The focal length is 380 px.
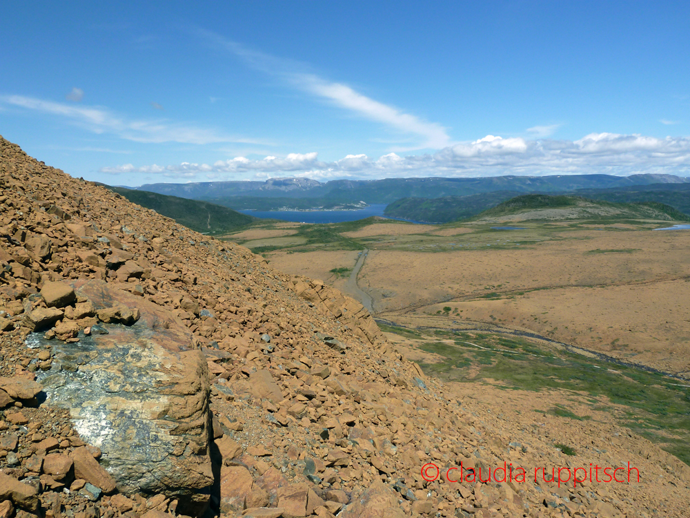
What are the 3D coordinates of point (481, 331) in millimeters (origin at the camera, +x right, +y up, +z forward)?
(20711, -10903, 57000)

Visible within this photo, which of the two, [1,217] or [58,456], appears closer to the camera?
[58,456]

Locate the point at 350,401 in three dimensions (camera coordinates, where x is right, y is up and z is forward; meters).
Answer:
(0.17, -4.76, 12.60)

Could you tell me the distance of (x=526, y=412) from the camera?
2658 centimetres

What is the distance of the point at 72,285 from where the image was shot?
8.91 metres

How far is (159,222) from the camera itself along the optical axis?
19.9 meters

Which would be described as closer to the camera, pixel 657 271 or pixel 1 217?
pixel 1 217

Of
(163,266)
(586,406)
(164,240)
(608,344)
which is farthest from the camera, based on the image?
(608,344)

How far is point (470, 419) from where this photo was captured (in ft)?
59.0

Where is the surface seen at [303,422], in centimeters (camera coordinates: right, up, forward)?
(-115, -457, 1055)

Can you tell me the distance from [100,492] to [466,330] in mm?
56173

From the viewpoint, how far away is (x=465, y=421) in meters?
17.3

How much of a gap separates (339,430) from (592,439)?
20.2m

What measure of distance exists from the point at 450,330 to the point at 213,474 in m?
52.5

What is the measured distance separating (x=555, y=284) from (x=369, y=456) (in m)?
80.6

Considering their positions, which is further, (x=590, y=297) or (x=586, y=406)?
(x=590, y=297)

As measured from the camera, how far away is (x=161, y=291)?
12148 mm

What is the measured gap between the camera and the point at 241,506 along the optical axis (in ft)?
24.6

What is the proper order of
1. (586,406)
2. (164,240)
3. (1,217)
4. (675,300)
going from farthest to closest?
(675,300)
(586,406)
(164,240)
(1,217)

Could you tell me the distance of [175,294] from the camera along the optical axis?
1233 centimetres

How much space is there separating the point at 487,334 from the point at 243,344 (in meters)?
47.8

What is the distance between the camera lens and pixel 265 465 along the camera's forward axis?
8617mm

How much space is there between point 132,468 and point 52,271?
19.5 feet
